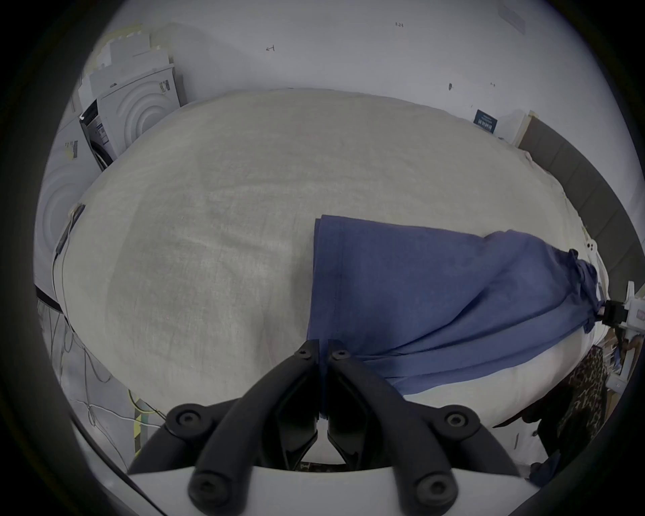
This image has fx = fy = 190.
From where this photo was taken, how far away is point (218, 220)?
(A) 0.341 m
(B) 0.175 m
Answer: B
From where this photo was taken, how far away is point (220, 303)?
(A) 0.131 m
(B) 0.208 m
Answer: A
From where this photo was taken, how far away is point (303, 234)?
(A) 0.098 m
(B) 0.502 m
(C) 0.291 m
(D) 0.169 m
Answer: D
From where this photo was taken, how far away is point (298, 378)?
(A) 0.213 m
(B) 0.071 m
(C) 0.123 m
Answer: B
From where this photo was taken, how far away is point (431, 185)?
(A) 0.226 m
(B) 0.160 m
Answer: A
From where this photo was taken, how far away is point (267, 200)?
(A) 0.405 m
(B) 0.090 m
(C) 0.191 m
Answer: C
